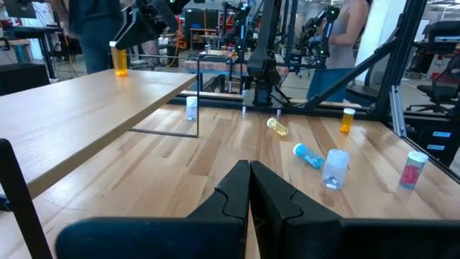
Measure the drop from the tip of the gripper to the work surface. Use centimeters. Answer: The drop is 18.2cm.
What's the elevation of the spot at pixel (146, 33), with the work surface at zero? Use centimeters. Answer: Its height is 22.3cm.
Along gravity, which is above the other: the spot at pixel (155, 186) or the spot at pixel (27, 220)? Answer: It's the spot at pixel (27, 220).
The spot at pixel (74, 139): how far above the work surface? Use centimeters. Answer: It's 14.8cm up.
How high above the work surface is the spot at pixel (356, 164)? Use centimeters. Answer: Its height is 0.0cm.
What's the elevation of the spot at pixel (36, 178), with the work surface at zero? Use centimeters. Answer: Its height is 14.7cm.
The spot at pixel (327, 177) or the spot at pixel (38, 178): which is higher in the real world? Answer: The spot at pixel (38, 178) is higher.
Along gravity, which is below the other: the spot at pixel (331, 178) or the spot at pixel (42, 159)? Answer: The spot at pixel (331, 178) is lower.
